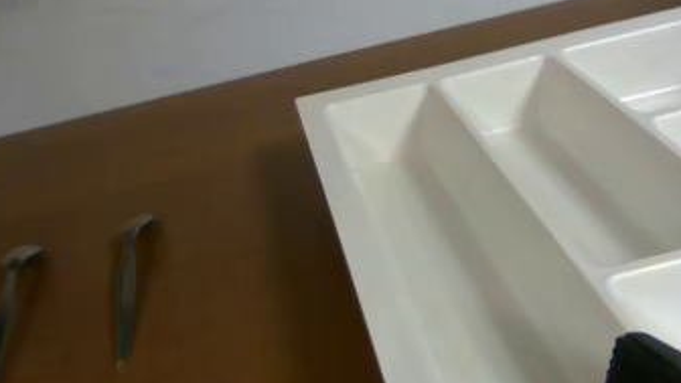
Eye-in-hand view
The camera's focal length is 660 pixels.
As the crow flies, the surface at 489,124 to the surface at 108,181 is 285 mm.
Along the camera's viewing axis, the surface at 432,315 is 345 mm out.
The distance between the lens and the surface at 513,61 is 447 mm.
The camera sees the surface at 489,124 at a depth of 464 mm.
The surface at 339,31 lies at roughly 618 mm from the camera.
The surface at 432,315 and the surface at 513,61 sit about 195 mm from each other.
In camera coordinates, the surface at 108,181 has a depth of 493 mm.
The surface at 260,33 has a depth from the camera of 601 mm.
